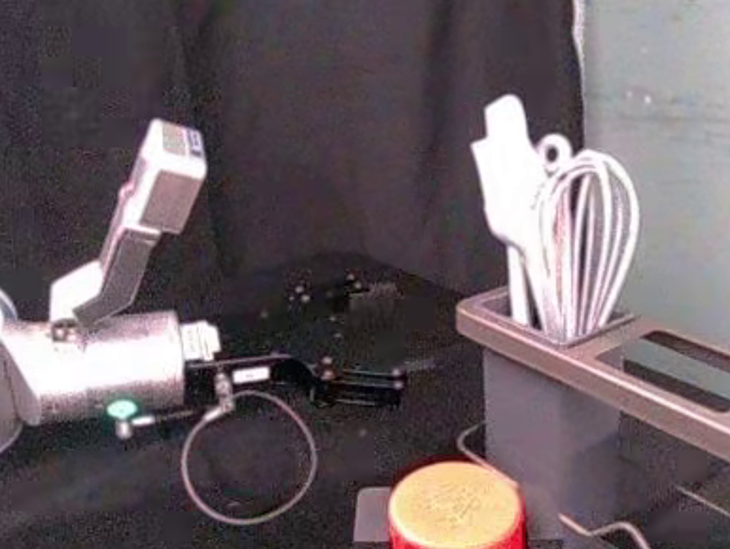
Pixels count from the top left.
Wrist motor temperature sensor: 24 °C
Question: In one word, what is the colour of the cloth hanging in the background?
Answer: Black

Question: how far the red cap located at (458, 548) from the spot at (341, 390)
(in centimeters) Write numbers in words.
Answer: thirty-three centimetres

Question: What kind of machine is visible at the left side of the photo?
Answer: A robotic arm

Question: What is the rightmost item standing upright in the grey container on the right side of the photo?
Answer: It is a whisk.

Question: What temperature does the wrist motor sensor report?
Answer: The wrist motor sensor reports a temperature of 24 °C.

